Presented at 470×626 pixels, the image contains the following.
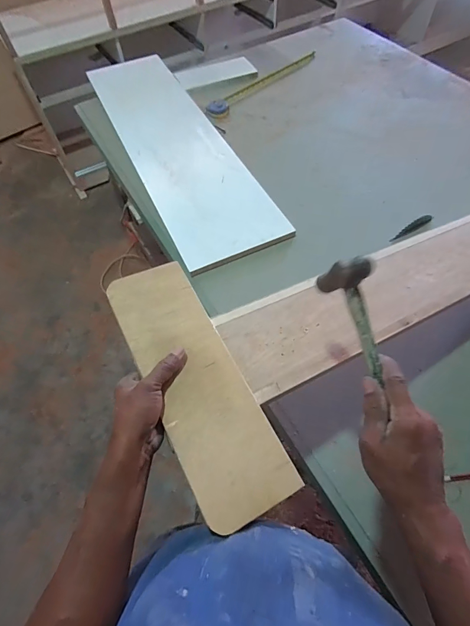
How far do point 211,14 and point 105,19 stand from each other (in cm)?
67.8

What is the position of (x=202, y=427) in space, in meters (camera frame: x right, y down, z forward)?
(-0.040, 0.141, 0.426)

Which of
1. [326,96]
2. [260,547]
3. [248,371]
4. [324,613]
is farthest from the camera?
[326,96]

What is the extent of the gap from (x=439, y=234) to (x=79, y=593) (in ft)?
2.605

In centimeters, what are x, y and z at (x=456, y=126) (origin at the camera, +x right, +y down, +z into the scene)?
(69.3, -58.6, 108.4)

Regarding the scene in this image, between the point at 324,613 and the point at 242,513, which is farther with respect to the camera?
the point at 242,513

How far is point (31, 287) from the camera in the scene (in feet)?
6.355

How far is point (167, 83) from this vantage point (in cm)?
132.5

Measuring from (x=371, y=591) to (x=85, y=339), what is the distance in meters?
1.699

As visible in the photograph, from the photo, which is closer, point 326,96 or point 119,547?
point 119,547

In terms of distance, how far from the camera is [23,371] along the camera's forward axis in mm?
1683

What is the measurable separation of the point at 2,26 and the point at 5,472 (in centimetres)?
207.8

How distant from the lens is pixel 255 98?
49.93 inches

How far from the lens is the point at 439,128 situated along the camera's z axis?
1076 mm

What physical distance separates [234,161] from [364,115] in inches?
18.86

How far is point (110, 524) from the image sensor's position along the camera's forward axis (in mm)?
354

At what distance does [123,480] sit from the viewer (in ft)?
1.225

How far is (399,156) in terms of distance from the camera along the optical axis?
1030mm

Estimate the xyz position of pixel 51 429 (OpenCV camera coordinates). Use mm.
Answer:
(-784, 499, 1480)

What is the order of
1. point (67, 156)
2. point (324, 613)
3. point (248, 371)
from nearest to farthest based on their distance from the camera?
point (324, 613) < point (248, 371) < point (67, 156)

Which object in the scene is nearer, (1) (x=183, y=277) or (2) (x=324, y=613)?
(2) (x=324, y=613)

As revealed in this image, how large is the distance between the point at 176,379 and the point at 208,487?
0.134 meters

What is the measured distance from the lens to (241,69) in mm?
1383
